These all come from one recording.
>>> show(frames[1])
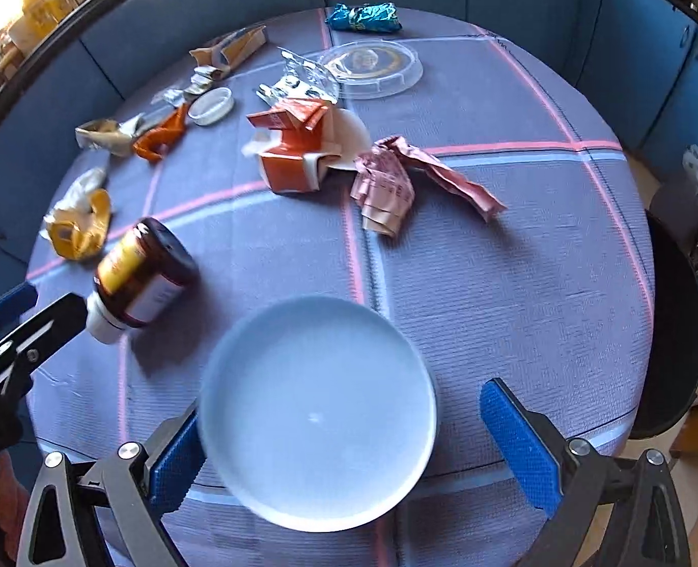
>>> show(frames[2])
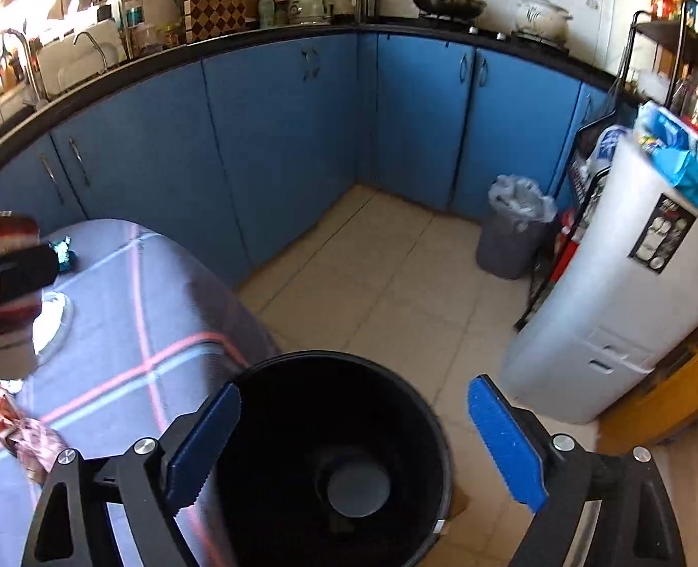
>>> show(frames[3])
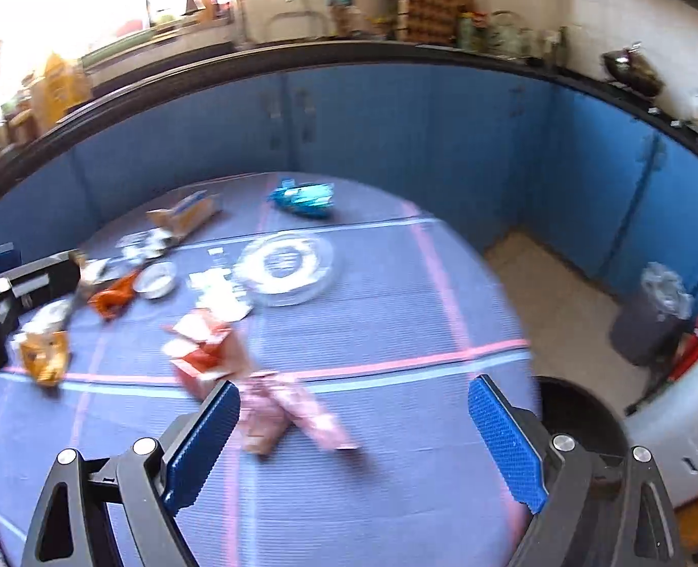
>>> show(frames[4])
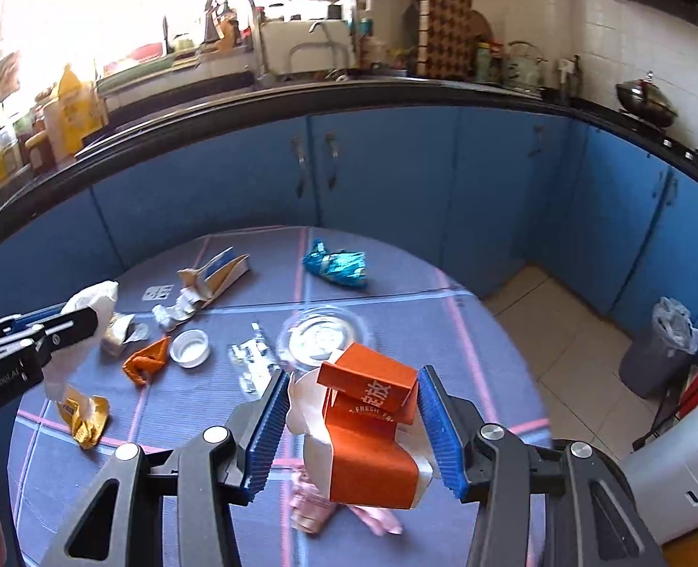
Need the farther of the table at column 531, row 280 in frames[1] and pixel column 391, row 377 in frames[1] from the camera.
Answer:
That's the table at column 531, row 280 in frames[1].
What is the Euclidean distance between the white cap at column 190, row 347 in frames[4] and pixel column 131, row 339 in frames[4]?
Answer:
Around 8.1 cm, point to point.
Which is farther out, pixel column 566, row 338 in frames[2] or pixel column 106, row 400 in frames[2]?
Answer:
Pixel column 566, row 338 in frames[2] is more distant.
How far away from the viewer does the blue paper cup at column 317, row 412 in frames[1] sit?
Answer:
The depth is 8.6 cm.
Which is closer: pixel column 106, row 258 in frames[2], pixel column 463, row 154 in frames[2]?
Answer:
Pixel column 106, row 258 in frames[2], I think.
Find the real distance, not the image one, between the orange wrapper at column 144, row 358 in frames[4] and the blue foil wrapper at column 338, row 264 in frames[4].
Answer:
Straight line: 22.5 cm.
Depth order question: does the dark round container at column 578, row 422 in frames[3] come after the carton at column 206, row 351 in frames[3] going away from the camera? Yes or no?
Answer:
Yes.
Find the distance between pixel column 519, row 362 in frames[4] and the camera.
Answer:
Around 25.1 cm.
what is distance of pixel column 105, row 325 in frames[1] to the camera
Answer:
It's 13.0 cm away.
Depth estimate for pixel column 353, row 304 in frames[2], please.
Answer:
Estimated at 100.0 cm.
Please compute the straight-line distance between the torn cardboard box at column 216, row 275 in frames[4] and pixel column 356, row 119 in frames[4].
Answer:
Somewhere around 38.3 cm.
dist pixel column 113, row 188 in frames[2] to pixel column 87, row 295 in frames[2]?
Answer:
That's roughly 39.6 cm.
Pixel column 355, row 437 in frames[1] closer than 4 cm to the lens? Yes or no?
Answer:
No.
